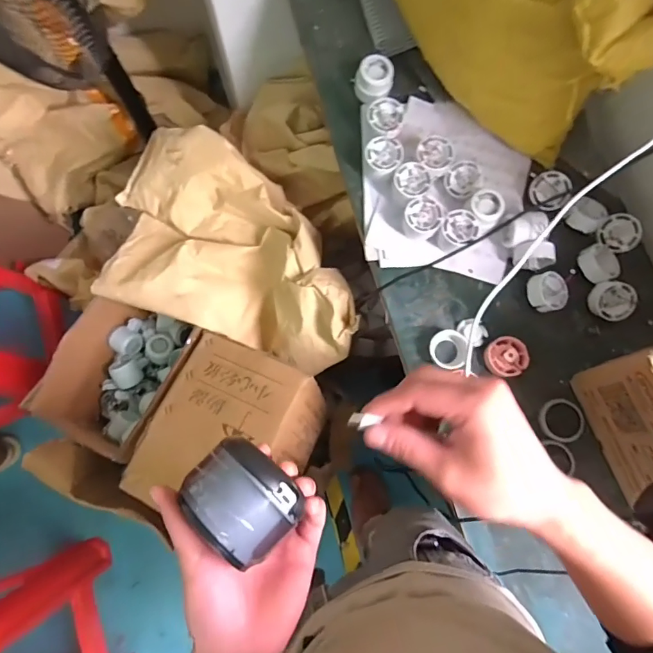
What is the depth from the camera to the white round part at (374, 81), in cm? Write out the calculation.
Edges: (370, 54), (370, 102)
Physical size parallel to the image plane: about 7.4 cm
Apparent size = 102 - 54 = 48 px
Focal length: about 450 px
Depth = focal length * physical size / apparent size = 450 * 7.4 / 48 = 69.4 cm
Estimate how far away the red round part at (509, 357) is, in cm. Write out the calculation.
Edges: (484, 357), (530, 357)
Physical size parallel to the image plane: about 6.5 cm
Apparent size = 530 - 484 = 46 px
Depth = focal length * physical size / apparent size = 450 * 6.5 / 46 = 63.6 cm
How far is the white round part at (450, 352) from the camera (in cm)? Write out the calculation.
Edges: (449, 329), (449, 370)
Physical size parallel to the image plane: about 5.9 cm
Apparent size = 370 - 329 = 41 px
Depth = focal length * physical size / apparent size = 450 * 5.9 / 41 = 64.8 cm
